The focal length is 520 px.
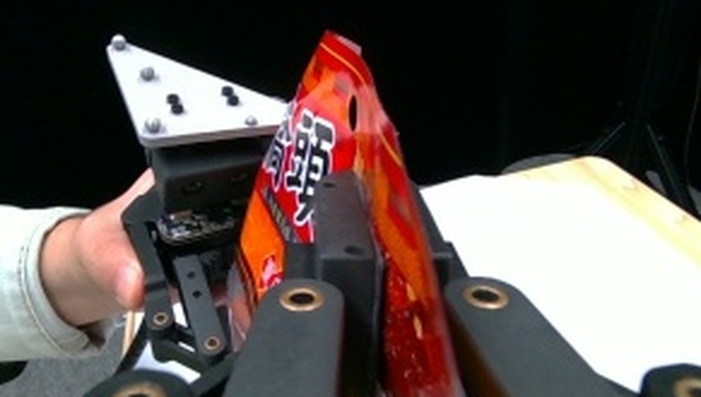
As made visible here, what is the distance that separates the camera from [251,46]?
1.13 meters

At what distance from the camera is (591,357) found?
0.42 metres

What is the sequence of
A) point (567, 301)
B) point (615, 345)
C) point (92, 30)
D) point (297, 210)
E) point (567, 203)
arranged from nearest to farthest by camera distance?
1. point (297, 210)
2. point (615, 345)
3. point (567, 301)
4. point (567, 203)
5. point (92, 30)

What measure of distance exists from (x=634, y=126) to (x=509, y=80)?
40.9 centimetres

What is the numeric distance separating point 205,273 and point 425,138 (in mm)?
1262

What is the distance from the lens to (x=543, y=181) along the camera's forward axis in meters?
0.63

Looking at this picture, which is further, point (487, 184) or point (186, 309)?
point (487, 184)

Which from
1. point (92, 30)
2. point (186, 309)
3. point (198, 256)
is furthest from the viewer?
point (92, 30)

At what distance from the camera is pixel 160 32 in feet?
3.38

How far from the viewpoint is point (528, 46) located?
138.8 centimetres

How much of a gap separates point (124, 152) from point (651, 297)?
1.00 metres

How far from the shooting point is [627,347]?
0.42 meters

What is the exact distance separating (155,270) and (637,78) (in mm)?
1579

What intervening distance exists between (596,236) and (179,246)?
457 millimetres

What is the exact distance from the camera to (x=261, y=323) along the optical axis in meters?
0.07

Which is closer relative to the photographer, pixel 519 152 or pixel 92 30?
pixel 92 30

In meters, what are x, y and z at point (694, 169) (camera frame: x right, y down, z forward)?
(0.992, -0.085, 1.568)

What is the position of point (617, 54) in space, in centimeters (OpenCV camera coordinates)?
(74.9, -40.8, 149.9)

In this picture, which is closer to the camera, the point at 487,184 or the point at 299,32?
the point at 487,184

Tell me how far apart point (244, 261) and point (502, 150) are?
1.46 m

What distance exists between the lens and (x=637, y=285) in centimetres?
47.9

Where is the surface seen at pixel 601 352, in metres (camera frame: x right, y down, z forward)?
(0.193, 0.119, 0.422)

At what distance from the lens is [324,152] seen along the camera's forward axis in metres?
0.13
